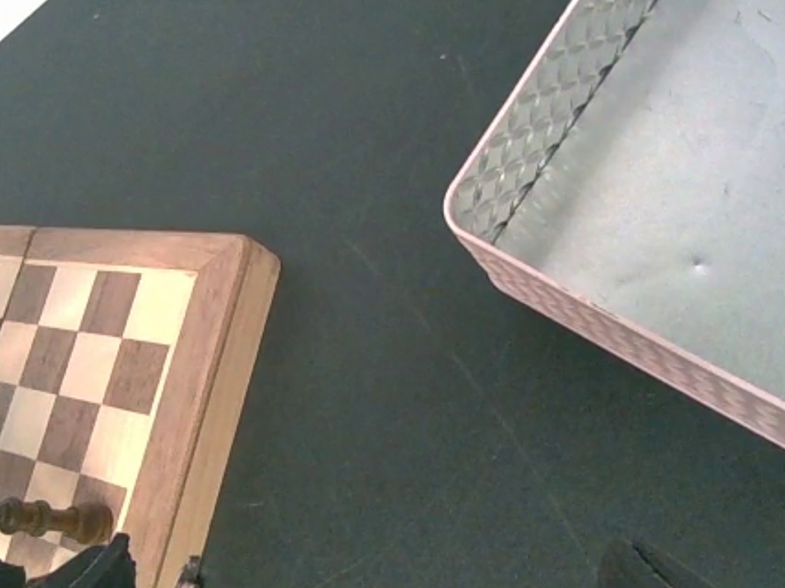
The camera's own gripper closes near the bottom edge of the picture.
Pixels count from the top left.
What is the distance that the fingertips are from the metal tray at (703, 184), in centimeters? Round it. 21 centimeters.
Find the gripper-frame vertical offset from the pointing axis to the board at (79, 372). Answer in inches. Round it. Down: 3 inches.
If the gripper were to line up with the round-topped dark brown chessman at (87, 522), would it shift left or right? Left.
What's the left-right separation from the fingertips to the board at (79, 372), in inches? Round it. Left: 5 inches.
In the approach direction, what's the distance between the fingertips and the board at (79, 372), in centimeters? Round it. 21 centimeters.
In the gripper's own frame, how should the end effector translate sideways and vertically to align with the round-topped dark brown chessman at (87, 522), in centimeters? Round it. Left: 11 centimeters / down: 12 centimeters.
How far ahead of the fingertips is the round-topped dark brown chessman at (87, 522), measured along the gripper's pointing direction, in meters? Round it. 0.15 meters.
